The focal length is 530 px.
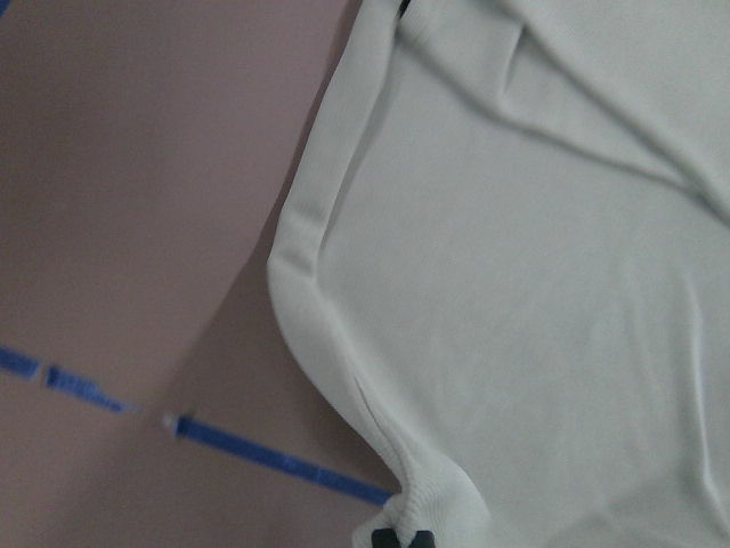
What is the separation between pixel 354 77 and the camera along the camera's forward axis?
1.034 ft

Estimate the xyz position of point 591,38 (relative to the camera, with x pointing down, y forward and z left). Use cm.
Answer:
(-16.6, 36.7, -15.6)

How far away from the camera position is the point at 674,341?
389 millimetres

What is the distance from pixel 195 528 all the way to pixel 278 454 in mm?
59

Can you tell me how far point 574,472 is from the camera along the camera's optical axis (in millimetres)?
355

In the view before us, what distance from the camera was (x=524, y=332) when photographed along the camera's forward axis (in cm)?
35.2

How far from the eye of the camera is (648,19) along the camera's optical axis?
0.382 meters

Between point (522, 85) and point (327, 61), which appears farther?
point (522, 85)

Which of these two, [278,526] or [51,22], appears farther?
[278,526]

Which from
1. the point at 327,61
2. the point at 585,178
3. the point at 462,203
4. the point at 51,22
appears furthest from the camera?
the point at 585,178

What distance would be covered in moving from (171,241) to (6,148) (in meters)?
0.089

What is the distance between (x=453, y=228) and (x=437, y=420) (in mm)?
121

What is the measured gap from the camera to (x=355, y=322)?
0.318 metres

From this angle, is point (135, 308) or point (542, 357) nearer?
point (135, 308)

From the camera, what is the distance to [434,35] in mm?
329

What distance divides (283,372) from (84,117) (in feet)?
0.563

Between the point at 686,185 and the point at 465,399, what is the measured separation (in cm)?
23.8

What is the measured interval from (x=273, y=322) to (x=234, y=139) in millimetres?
105

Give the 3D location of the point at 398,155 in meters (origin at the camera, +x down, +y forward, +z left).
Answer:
(-0.075, 0.327, -0.020)

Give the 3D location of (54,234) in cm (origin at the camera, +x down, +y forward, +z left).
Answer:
(-2.2, 26.8, 15.8)

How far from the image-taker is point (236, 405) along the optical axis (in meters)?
0.301

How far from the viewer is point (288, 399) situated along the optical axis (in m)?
0.310

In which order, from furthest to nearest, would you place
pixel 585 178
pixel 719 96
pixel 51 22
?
pixel 719 96, pixel 585 178, pixel 51 22
